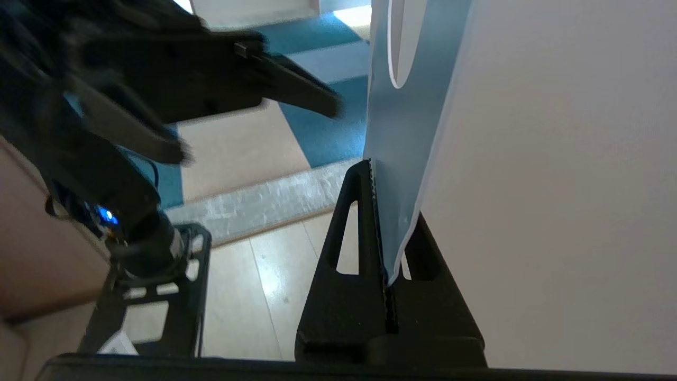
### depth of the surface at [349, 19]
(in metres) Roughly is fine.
2.60

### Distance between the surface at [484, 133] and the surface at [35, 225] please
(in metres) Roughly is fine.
1.06

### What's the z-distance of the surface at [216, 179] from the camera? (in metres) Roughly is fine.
1.44

